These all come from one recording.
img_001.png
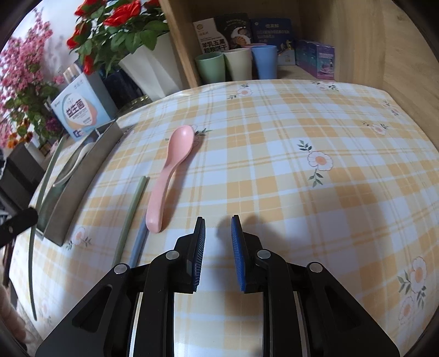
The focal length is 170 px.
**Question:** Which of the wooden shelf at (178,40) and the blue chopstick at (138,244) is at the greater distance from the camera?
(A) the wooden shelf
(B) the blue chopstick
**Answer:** (A) the wooden shelf

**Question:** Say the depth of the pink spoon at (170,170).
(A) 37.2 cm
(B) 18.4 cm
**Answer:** (B) 18.4 cm

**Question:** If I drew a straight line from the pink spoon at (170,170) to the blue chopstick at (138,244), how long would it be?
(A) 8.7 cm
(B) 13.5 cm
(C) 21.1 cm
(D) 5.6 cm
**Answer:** (A) 8.7 cm

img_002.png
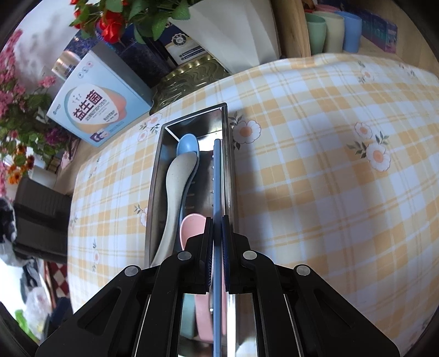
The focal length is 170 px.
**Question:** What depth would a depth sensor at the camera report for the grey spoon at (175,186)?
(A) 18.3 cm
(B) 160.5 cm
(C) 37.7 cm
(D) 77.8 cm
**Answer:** (A) 18.3 cm

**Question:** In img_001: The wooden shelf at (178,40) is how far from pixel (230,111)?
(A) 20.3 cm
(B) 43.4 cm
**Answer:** (A) 20.3 cm

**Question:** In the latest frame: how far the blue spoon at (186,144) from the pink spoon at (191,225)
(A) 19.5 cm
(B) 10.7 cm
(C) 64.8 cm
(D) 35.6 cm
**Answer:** (B) 10.7 cm

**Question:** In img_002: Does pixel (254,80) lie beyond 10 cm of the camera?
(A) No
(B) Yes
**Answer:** (B) Yes

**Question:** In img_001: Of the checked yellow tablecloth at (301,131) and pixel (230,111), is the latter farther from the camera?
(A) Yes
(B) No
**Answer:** (A) Yes

